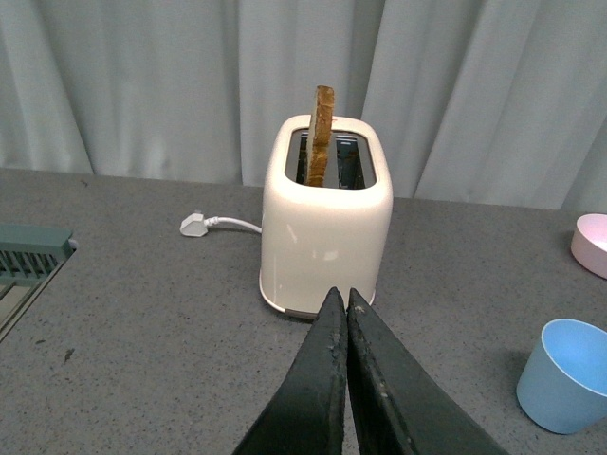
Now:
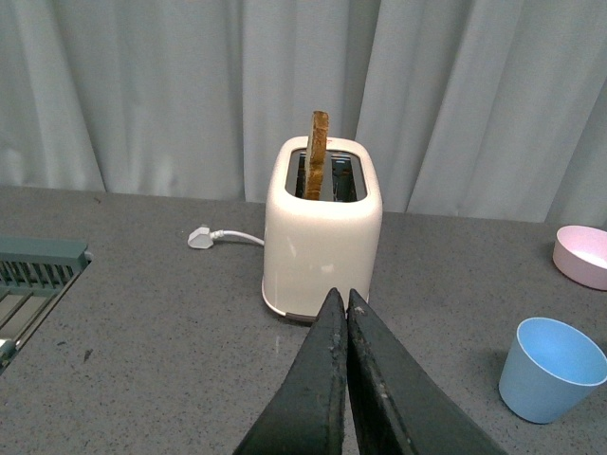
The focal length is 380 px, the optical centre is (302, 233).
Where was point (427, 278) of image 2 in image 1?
[437, 270]
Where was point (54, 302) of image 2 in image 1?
[35, 296]
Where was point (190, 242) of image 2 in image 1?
[182, 229]
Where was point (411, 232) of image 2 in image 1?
[419, 220]
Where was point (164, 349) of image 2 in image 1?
[153, 348]
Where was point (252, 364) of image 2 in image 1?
[248, 366]
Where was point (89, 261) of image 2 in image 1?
[74, 249]
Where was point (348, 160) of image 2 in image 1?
[354, 142]
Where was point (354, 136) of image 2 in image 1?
[360, 118]
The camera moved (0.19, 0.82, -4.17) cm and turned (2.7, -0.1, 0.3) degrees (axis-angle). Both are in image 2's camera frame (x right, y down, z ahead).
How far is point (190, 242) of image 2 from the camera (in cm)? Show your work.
In image 1: (182, 229)
Lens distortion: small
Corrected for the turn = (182, 229) rotated by (-2.7, 0.1, -0.3) degrees = (183, 248)
Disparity in x = 183 - 190 = -7 px, too small to triangulate
Depth: about 58.9 cm
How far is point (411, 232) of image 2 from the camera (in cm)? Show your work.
In image 1: (419, 220)
Lens distortion: small
Corrected for the turn = (419, 220) rotated by (-2.7, 0.1, -0.3) degrees = (420, 237)
Disparity in x = 420 - 411 = 9 px, too small to triangulate
Depth: about 66.7 cm
